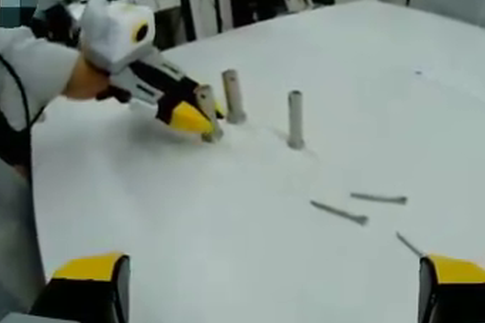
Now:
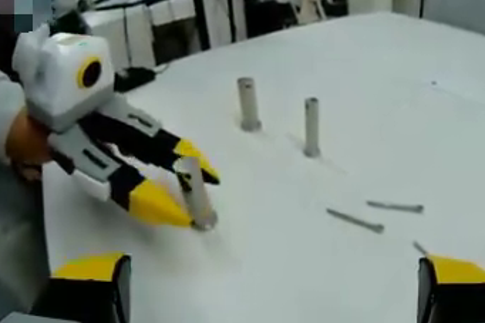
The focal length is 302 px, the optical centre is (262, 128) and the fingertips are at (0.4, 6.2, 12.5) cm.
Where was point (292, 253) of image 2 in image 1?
[277, 247]
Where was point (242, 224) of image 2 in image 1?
[229, 218]
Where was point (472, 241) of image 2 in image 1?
[459, 235]
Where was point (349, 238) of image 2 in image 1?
[333, 231]
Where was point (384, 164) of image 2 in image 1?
[368, 155]
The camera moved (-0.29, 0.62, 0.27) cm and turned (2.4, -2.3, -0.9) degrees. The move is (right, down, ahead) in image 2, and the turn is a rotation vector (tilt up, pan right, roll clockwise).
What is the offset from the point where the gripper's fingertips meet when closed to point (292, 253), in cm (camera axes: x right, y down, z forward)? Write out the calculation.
Same point in image 1: (277, 247)
Lens distortion: too large to triangulate
Depth by eye ≈ 21.5 cm
Right of the camera ≈ 2.3 cm
Down from the camera ≈ 9.5 cm
From the fingertips = (right, down, depth) - fingertips = (2.3, 9.5, 21.5) - (0.4, 6.2, 12.5) = (1.9, 3.3, 9.0) cm
Between the fingers? no
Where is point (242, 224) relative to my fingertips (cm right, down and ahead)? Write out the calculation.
Same point in image 1: (229, 218)
Lens distortion: small
With the camera's turn undone = (229, 218) rotated by (-2.4, 2.3, 0.9) degrees = (239, 231)
Parallax in y = 231 - 224 = 7 px, too small to triangulate
Depth by eye ≈ 24.6 cm
Right of the camera ≈ -1.7 cm
Down from the camera ≈ 8.0 cm
From the fingertips = (right, down, depth) - fingertips = (-1.7, 8.0, 24.6) - (0.4, 6.2, 12.5) = (-2.1, 1.8, 12.1) cm
Between the fingers? no
